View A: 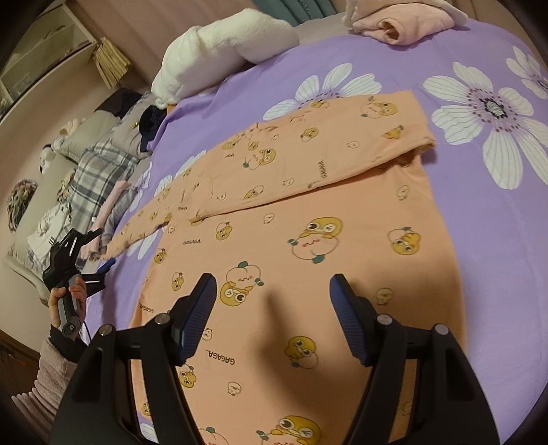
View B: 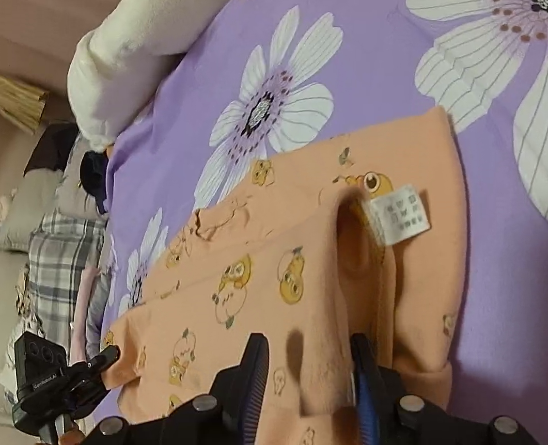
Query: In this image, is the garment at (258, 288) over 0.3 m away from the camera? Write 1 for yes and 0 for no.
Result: 0
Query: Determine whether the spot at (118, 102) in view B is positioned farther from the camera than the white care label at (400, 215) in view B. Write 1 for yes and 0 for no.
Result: 1
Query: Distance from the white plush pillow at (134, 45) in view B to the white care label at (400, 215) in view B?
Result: 0.477 m
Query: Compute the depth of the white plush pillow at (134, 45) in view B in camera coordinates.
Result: 0.404 m
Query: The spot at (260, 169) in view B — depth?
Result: 0.255 m
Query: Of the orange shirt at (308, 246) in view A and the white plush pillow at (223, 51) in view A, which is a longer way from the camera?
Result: the white plush pillow
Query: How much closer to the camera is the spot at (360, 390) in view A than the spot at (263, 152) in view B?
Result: 0.195 m
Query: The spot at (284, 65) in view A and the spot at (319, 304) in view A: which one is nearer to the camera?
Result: the spot at (319, 304) in view A
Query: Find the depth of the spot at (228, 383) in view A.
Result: 0.134 m
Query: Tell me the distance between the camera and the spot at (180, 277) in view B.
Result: 0.320 m
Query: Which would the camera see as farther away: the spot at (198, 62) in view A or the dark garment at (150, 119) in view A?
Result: the dark garment at (150, 119) in view A
